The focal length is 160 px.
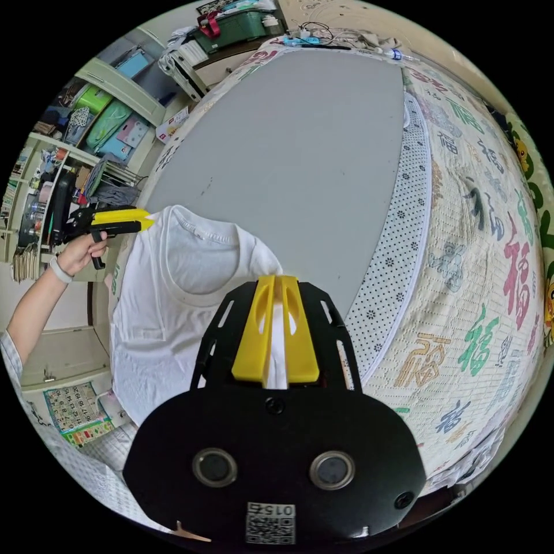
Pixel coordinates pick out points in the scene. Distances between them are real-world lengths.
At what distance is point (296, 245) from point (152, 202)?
1.087 feet

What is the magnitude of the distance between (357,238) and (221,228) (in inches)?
6.90

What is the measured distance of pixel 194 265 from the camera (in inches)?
8.73

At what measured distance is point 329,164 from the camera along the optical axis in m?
0.176

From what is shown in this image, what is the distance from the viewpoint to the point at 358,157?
0.545ft

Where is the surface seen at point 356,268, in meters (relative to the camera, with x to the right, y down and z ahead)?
(0.086, -0.016, 0.169)

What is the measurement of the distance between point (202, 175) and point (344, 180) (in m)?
0.227

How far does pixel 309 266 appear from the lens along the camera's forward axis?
18.1cm

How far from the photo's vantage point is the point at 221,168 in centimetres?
21.9

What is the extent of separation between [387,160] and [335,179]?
8.8cm

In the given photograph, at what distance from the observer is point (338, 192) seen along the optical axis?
174 millimetres

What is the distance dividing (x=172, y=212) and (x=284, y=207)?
209 mm

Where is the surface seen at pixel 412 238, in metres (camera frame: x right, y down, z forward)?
(0.158, -0.052, 0.151)

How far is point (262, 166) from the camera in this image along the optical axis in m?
0.199

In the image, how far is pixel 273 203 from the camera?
0.193 metres

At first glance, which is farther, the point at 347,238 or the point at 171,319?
the point at 171,319

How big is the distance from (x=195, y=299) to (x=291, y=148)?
0.260 meters

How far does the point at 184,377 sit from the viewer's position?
0.735ft

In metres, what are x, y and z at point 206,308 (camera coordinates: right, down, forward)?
(-0.100, 0.035, 0.213)

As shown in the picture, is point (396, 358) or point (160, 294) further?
point (160, 294)

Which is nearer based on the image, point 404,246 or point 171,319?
point 404,246
